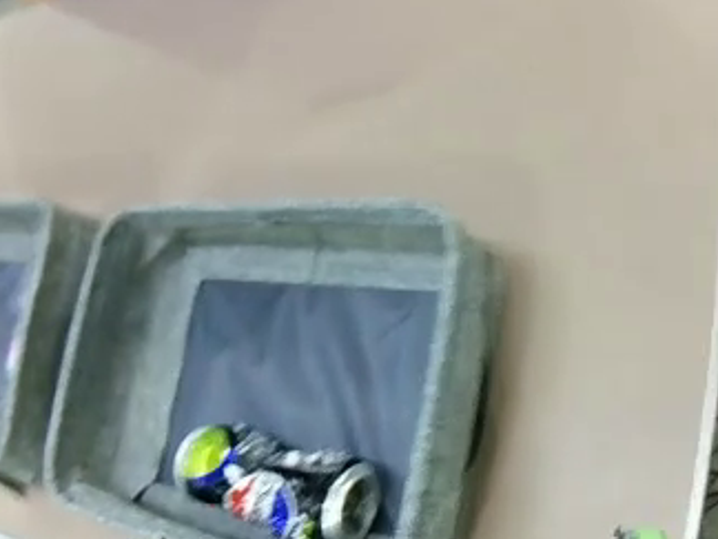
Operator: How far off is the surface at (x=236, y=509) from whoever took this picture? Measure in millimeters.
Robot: 489 millimeters, roughly.
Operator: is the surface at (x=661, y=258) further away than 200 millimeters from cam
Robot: yes
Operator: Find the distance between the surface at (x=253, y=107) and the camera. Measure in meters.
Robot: Close to 0.665 meters.
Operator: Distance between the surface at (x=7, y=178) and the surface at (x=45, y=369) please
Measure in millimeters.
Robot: Approximately 333 millimeters.
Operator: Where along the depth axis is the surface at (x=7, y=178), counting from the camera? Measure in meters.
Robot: 0.824 meters.
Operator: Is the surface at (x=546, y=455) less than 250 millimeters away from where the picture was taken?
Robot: no
